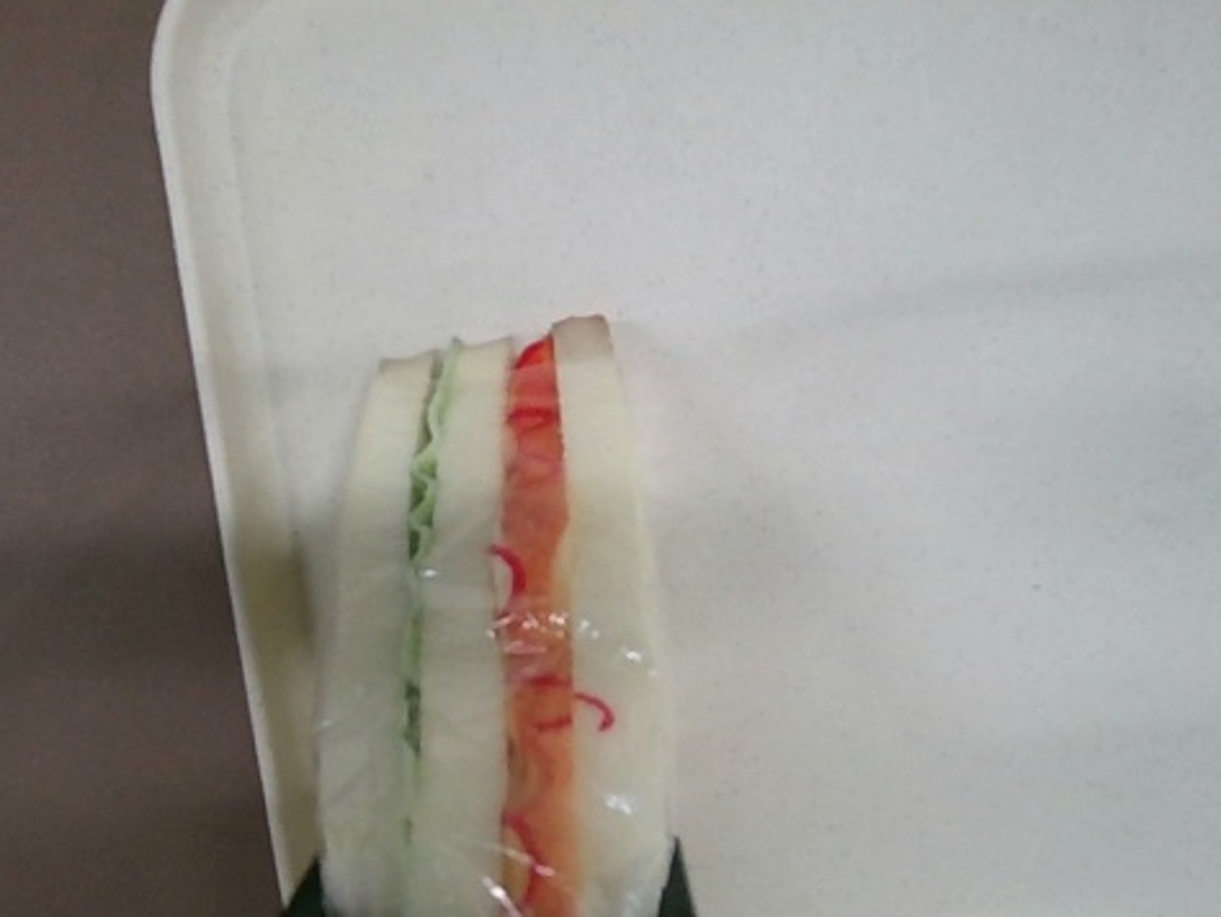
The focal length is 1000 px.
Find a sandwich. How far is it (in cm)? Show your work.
Pixel: (501, 753)
Endpoints: (320, 740), (668, 740)
Span in pixels = 668 - 320 = 348 px
Physical span: about 4.8 cm
Depth = focal length * physical span / span in pixels = 1000 * 4.8 / 348 = 13.8 cm
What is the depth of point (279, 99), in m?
0.193
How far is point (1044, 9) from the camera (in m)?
0.192
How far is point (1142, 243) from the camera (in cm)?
19.9
